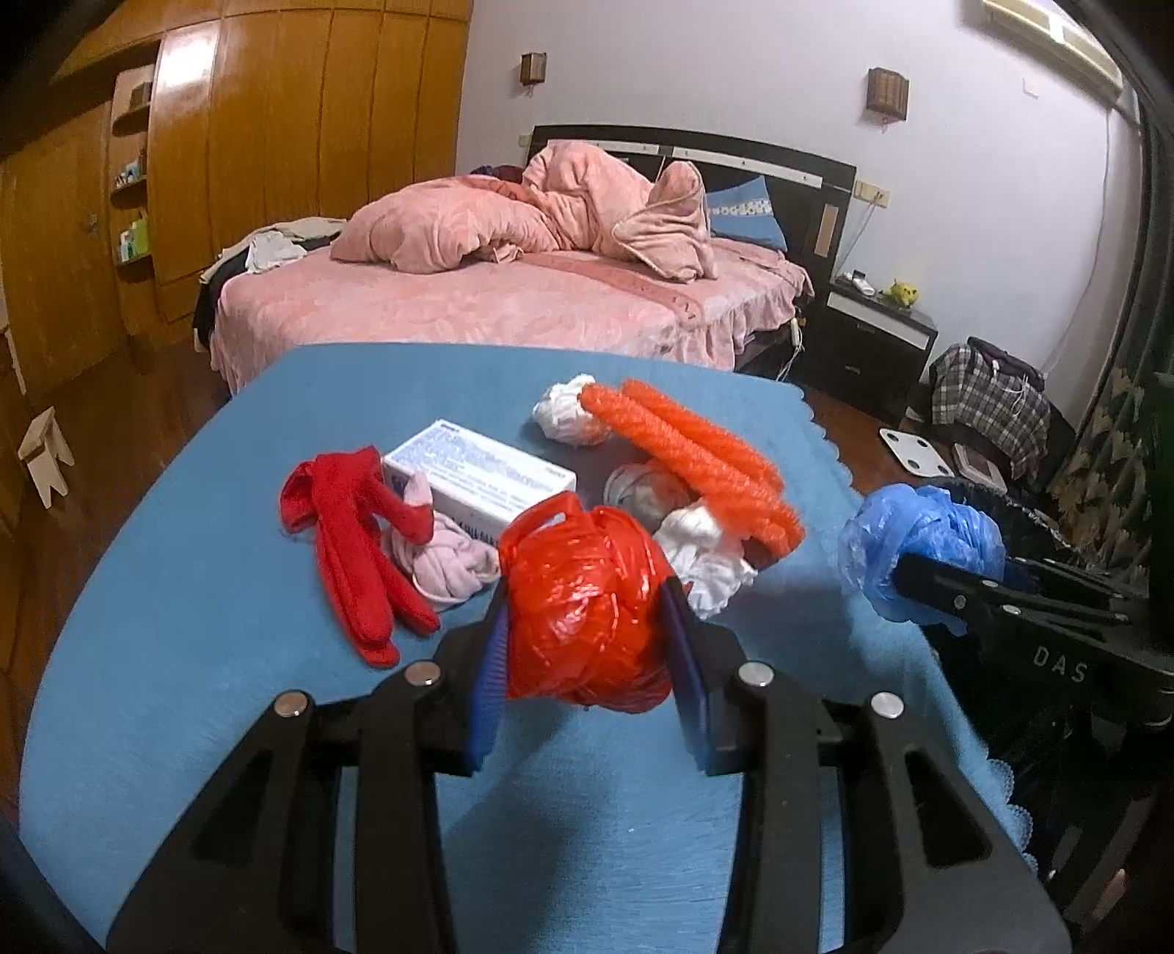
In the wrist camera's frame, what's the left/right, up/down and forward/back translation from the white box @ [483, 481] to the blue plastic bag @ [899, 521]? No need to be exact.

Right by 182 mm / down by 16 mm / back by 90 mm.

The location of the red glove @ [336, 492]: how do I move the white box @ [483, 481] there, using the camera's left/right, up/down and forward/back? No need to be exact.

Left by 72 mm / down by 5 mm / back by 34 mm.

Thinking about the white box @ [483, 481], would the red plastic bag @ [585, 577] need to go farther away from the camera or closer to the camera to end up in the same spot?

Farther.

